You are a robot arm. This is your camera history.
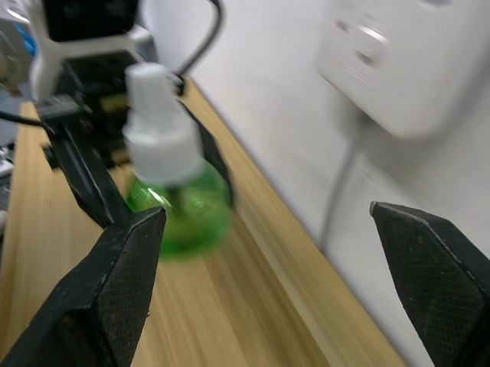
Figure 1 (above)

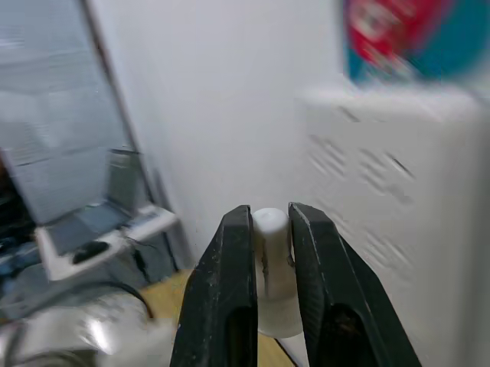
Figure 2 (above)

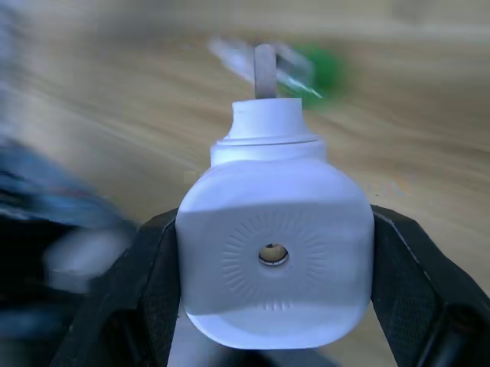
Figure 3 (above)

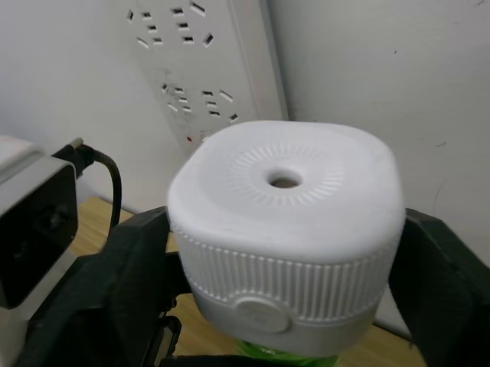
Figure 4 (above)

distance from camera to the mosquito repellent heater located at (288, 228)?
~6.4 centimetres
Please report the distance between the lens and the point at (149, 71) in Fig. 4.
~18.2 centimetres
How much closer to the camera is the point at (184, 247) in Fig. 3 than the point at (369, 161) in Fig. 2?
5.1 centimetres
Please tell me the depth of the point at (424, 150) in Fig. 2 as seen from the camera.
~11.0 centimetres
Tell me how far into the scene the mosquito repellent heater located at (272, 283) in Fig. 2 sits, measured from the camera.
~9.4 centimetres
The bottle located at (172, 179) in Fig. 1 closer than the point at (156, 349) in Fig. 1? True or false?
true
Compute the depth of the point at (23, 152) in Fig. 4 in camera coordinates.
~9.8 centimetres
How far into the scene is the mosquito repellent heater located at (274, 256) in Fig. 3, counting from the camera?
~8.6 centimetres
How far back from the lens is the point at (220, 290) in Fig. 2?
~6.2 centimetres
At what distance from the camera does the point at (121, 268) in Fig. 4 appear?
~6.7 centimetres
